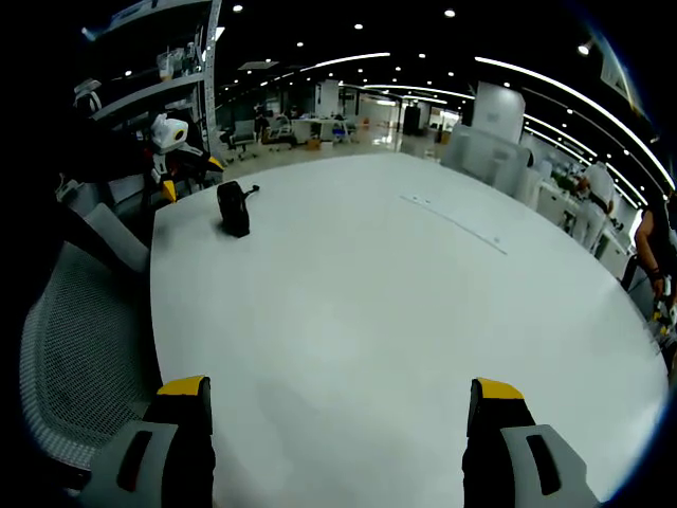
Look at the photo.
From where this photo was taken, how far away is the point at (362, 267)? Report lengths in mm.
314 mm
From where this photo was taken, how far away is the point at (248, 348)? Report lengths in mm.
211 mm
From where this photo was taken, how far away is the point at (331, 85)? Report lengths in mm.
4260 mm
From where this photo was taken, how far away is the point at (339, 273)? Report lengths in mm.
303 mm
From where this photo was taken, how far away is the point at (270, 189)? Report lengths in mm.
517 mm
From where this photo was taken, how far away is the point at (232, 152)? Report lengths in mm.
3678 mm
